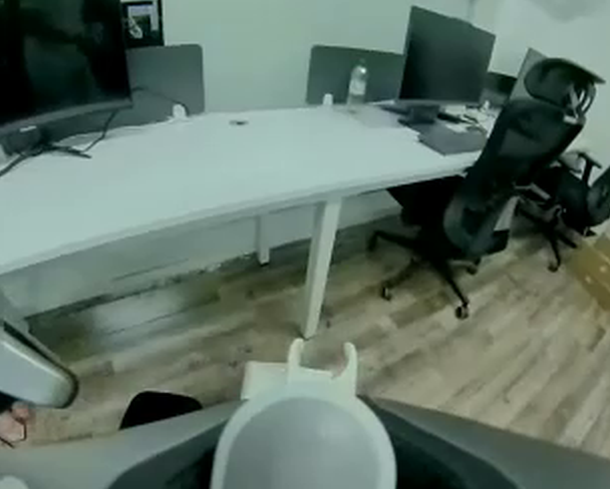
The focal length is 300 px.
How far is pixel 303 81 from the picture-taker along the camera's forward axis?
4.445 ft

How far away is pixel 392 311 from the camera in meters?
1.37

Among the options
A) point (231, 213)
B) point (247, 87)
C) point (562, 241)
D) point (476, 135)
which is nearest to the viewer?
point (231, 213)

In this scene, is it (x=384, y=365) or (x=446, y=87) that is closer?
(x=446, y=87)

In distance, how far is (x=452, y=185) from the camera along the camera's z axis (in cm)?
118.2

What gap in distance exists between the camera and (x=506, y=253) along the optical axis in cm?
177.6

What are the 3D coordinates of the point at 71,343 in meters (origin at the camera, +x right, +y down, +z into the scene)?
(-1.026, 0.429, 1.108)

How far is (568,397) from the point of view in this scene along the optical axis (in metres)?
1.01

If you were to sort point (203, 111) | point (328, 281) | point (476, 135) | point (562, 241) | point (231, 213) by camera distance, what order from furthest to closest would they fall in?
point (562, 241)
point (328, 281)
point (476, 135)
point (203, 111)
point (231, 213)

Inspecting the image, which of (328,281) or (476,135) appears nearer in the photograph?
(476,135)

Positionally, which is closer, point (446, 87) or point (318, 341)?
point (446, 87)

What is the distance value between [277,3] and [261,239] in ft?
3.51

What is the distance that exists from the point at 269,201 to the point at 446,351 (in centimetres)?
105.5

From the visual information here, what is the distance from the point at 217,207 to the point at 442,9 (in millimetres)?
1790

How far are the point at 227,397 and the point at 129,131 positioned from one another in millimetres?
986

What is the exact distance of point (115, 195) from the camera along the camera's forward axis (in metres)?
0.61

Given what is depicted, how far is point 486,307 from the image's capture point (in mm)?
1413

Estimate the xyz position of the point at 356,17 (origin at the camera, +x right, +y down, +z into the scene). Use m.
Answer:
(0.239, -1.104, 1.258)

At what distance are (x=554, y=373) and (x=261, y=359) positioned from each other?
4.446 feet

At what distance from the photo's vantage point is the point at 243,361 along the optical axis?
1139 mm

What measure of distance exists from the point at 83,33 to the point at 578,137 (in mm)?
2844

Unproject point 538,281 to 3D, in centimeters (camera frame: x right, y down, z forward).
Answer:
(145.2, 22.7, 158.8)

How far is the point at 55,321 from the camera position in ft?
3.87
